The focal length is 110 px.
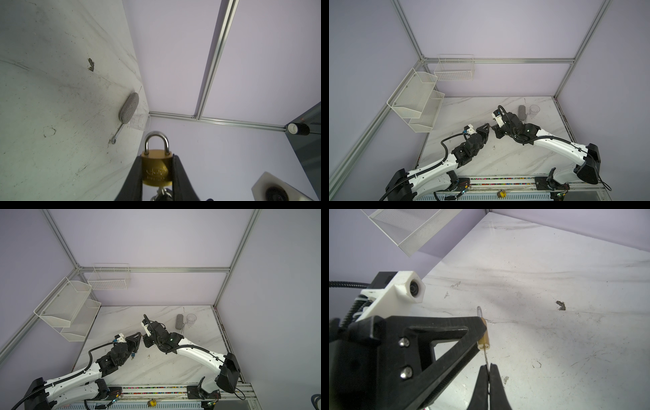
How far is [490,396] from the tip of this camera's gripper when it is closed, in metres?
0.030

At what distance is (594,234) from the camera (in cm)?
40.0

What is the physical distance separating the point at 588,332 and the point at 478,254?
45.6cm

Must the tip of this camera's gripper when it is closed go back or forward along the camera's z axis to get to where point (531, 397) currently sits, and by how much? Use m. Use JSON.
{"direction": "forward", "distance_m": 0.164}

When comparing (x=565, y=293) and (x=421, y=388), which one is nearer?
(x=421, y=388)

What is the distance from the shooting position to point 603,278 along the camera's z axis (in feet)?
1.069

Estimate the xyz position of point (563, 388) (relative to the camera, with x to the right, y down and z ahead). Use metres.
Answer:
(0.170, 0.172, 0.252)

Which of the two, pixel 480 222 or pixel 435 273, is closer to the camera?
pixel 435 273

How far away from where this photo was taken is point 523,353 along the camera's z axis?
0.299m

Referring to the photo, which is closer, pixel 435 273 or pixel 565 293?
pixel 565 293

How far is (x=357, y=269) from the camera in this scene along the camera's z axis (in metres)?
0.386

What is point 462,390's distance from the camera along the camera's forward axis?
0.298 m

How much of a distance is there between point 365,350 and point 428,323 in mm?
40

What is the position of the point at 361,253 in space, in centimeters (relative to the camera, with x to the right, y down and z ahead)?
(-41.8, -16.6, 37.5)

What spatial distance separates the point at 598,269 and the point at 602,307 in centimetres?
11.7

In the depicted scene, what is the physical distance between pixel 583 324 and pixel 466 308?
34.3 centimetres

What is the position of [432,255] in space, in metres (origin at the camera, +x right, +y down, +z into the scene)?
(-0.264, -0.228, 0.538)

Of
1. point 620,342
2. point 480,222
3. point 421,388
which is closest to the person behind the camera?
point 421,388

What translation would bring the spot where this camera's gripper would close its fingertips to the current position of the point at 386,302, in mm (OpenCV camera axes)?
(-104, -54, 22)

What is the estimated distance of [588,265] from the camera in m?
0.352

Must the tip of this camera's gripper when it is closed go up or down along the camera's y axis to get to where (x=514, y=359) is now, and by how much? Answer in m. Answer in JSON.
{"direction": "down", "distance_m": 0.082}

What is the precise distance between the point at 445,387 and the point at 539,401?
251mm

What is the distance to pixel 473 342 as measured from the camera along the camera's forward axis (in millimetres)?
93

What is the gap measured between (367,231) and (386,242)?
5.2cm

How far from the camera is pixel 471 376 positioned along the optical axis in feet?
1.005

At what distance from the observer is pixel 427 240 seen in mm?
383

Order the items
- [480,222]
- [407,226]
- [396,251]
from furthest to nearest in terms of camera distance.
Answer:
[480,222] > [396,251] > [407,226]
